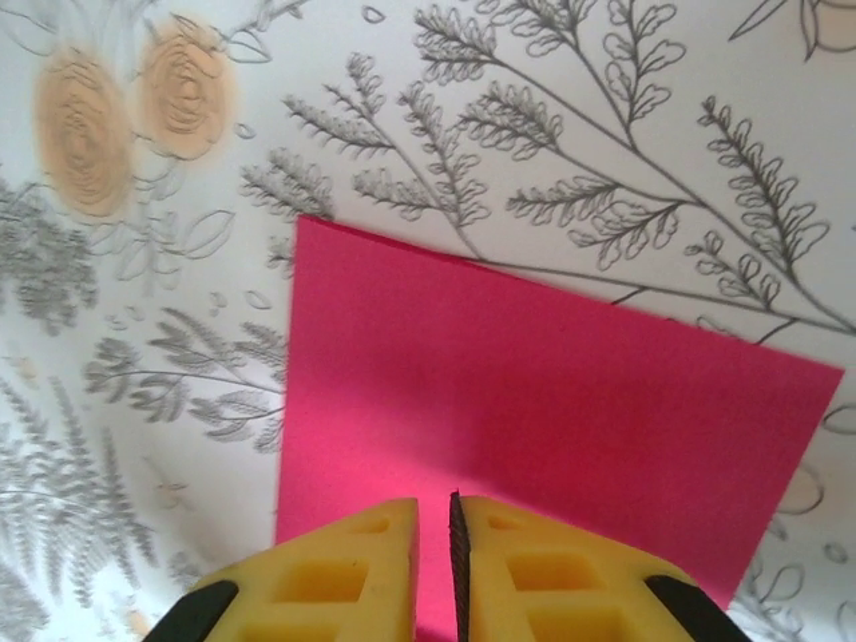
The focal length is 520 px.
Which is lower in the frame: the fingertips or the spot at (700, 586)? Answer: the spot at (700, 586)
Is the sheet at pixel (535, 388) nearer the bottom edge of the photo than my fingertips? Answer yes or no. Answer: no
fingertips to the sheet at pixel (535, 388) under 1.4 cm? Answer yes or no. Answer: no
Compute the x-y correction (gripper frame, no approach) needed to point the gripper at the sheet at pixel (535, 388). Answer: right: 1.7 cm and up: 2.2 cm
